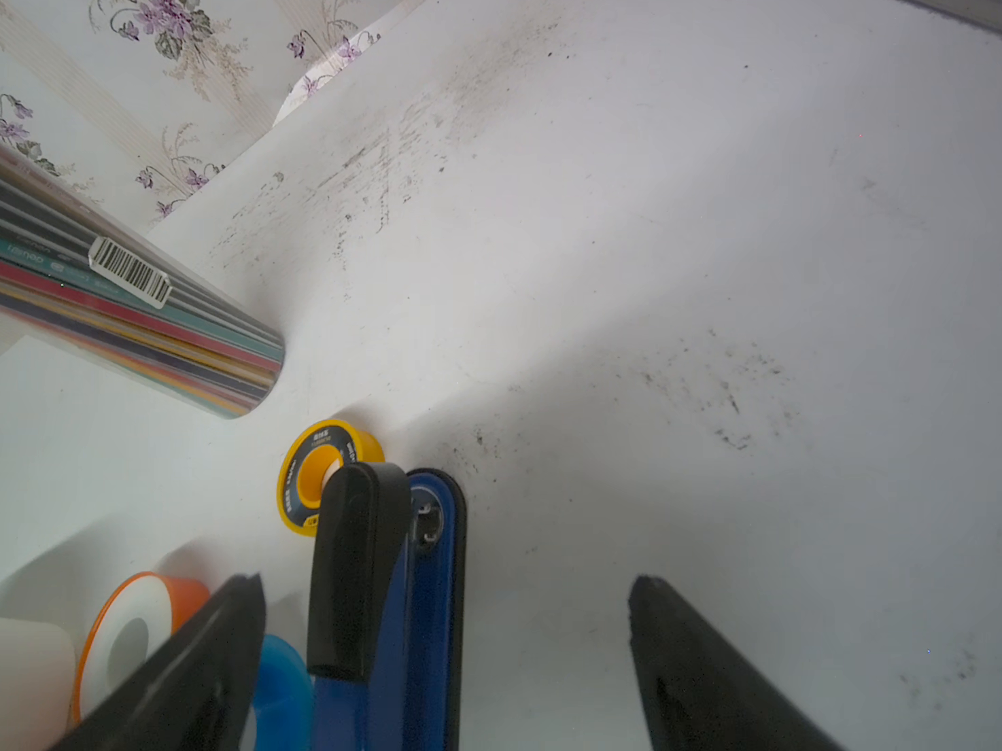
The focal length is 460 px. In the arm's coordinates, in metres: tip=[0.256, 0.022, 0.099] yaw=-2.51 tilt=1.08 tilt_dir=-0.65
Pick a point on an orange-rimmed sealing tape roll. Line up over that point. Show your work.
Orange-rimmed sealing tape roll: pixel (333, 444)
Where the gripper would land: (559, 618)
Offset right in the image ~ -0.100 m
Offset up in the image ~ 0.071 m
Image right, in the arm's axes = (cos(yaw), sin(yaw)) = (cos(-2.51), sin(-2.51)) = (-0.807, -0.590)
Image up, in the arm's axes = (-sin(yaw), cos(yaw)) = (0.590, -0.807)
Move = offset right * image right + offset up * image up = -0.100 * (-0.807, -0.590) + 0.071 * (0.590, -0.807) = (0.123, 0.002) m
New position = tip + move = (0.256, 0.022) + (0.123, 0.002) = (0.379, 0.024) m
Distance to move = sqrt(0.123**2 + 0.002**2) = 0.123 m
Lined up before the move (within 0.02 m)? 0.123 >= 0.02, so no
